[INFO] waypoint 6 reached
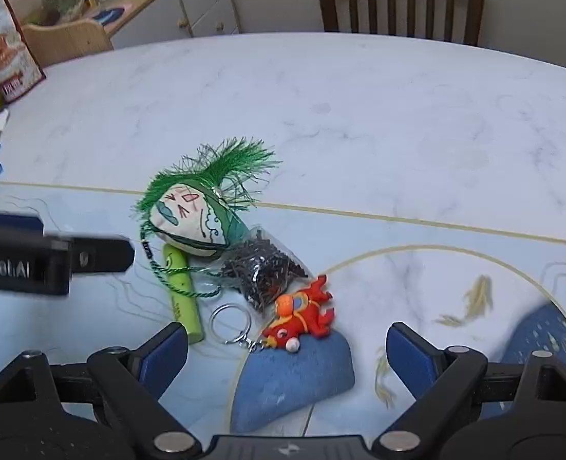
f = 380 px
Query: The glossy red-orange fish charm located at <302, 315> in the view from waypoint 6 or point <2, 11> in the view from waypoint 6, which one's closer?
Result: The glossy red-orange fish charm located at <302, 315> in the view from waypoint 6.
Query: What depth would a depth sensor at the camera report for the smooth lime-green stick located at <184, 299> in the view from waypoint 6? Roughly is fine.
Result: Approximately 26 centimeters.
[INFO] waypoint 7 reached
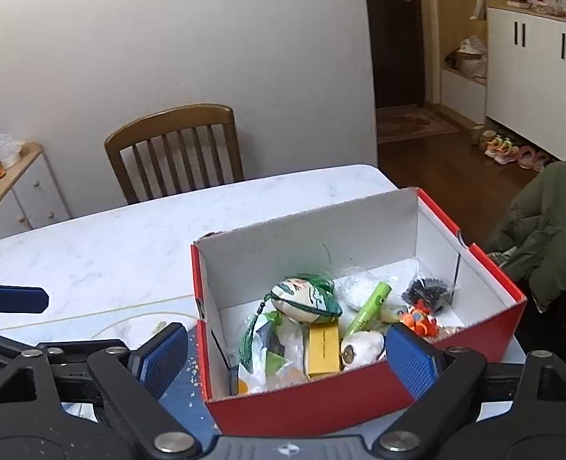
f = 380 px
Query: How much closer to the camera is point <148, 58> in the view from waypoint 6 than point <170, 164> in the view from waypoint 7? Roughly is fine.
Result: 76 centimeters.
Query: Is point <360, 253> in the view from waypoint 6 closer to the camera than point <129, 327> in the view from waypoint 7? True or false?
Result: True.
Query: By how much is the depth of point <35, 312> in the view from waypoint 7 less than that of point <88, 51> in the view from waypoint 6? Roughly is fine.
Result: 38 centimeters.
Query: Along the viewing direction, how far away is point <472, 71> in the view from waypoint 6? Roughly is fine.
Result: Approximately 38 centimeters.
